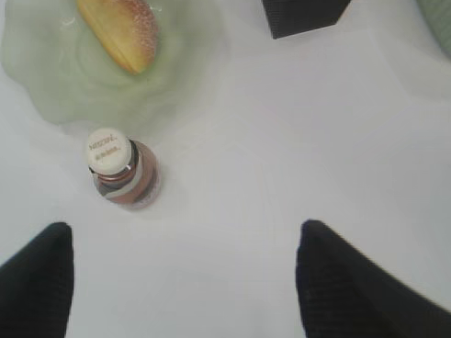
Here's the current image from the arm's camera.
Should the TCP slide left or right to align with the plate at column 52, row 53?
left
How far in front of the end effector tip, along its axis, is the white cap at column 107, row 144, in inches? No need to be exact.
7 in
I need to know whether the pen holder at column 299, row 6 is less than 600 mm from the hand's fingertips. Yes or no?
yes
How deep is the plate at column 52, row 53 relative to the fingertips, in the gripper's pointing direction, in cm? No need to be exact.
38 cm
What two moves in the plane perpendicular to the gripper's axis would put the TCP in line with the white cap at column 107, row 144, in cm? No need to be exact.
5 cm to the left; 4 cm down
